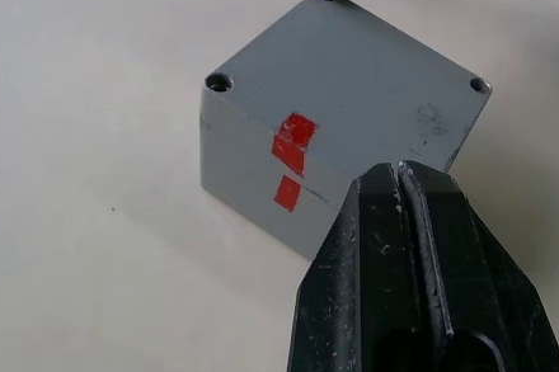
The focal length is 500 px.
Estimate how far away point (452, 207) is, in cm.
7.3
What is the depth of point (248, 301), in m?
0.171
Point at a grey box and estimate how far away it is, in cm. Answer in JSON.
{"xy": [334, 93], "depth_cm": 16.4}
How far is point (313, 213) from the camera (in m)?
0.163
